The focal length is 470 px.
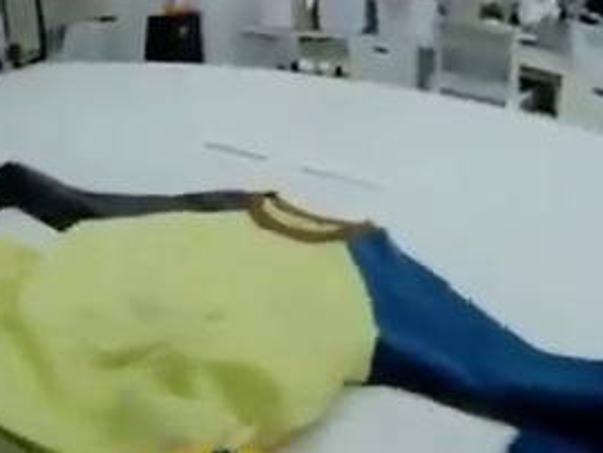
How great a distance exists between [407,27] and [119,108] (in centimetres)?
182.4

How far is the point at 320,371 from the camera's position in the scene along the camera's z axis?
0.897 ft

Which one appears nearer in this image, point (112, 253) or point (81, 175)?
point (112, 253)

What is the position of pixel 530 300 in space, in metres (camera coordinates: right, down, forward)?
(0.197, 0.061, 0.368)

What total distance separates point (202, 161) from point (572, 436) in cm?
54.0

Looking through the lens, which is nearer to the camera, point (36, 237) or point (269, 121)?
point (36, 237)

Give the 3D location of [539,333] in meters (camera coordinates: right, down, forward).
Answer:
(0.188, 0.080, 0.329)

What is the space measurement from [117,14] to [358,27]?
2135 millimetres

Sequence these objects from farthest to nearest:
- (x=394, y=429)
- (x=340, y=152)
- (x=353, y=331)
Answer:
1. (x=340, y=152)
2. (x=353, y=331)
3. (x=394, y=429)

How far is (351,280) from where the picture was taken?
0.376m

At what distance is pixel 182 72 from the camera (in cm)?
127.1

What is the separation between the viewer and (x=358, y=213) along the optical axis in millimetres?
501

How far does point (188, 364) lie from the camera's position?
0.851ft

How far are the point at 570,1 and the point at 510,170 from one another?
5.551 meters

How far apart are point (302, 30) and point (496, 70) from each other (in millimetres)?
1216

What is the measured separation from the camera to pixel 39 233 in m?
0.442

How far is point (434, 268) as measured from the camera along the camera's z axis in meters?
0.408

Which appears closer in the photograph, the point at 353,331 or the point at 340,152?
the point at 353,331

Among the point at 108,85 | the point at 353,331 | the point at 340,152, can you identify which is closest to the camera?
the point at 353,331

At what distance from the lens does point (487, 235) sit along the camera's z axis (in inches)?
18.24

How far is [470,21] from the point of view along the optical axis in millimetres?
2063

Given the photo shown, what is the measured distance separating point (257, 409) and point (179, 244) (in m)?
0.204

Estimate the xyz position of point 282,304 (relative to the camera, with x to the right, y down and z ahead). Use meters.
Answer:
(-0.013, 0.056, 0.338)
